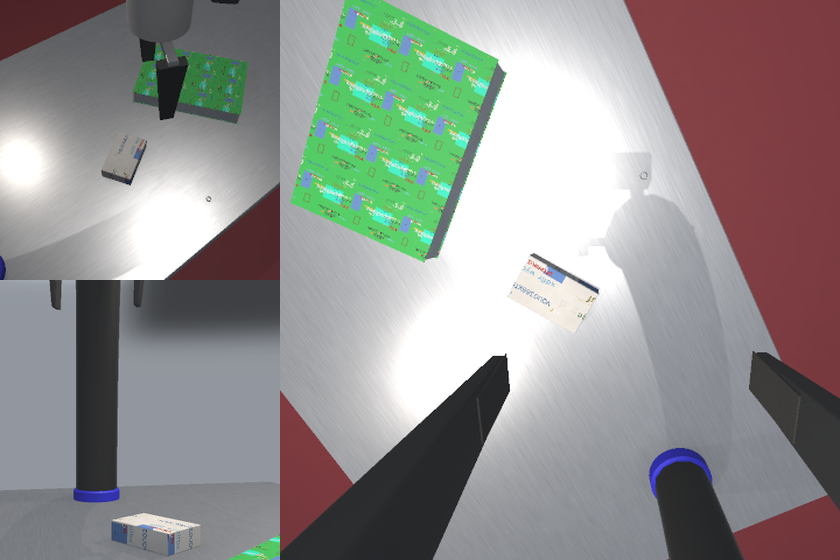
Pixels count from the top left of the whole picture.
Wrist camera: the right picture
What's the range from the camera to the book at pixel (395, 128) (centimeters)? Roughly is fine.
38 centimeters

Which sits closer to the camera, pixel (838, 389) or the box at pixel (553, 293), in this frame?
the box at pixel (553, 293)

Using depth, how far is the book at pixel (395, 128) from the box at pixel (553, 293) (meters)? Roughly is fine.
0.26 meters

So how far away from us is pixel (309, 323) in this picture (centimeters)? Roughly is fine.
48 centimeters

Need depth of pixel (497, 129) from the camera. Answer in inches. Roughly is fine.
16 inches

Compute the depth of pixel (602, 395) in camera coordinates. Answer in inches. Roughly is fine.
18 inches

